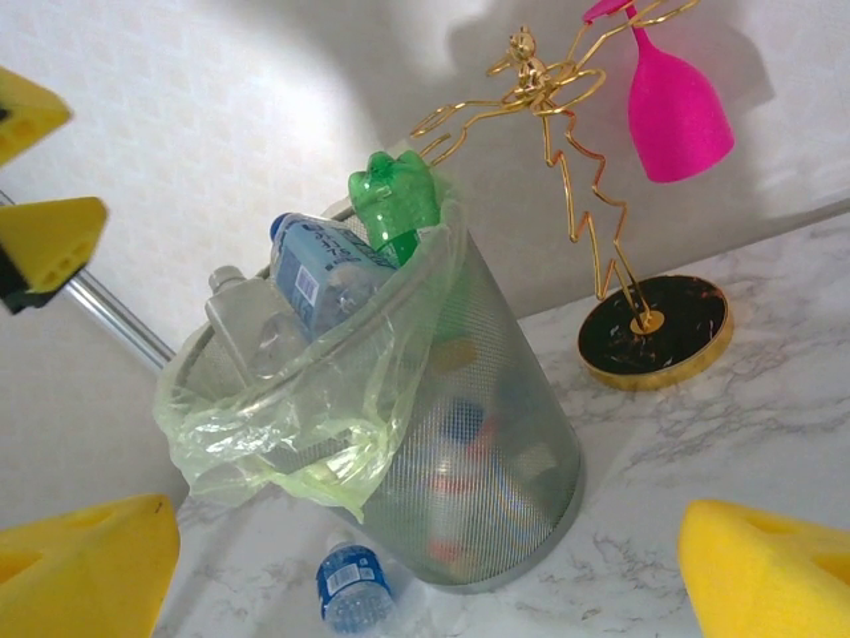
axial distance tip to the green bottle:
0.30 meters
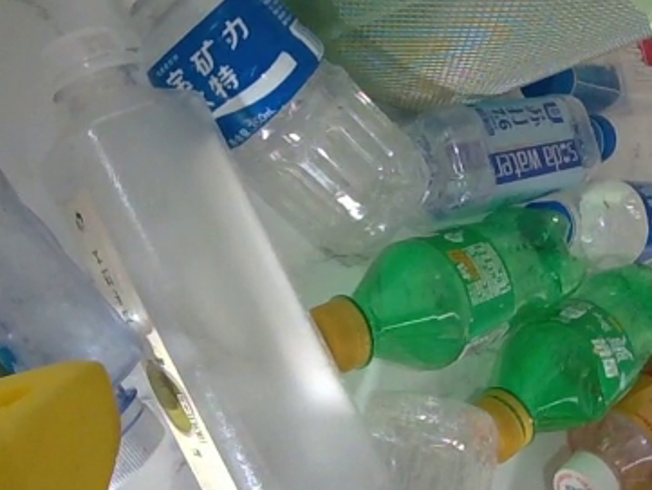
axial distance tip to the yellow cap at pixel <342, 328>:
0.15 meters
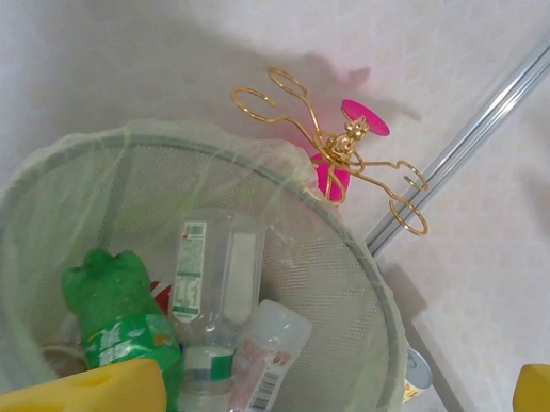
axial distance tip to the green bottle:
0.16 meters
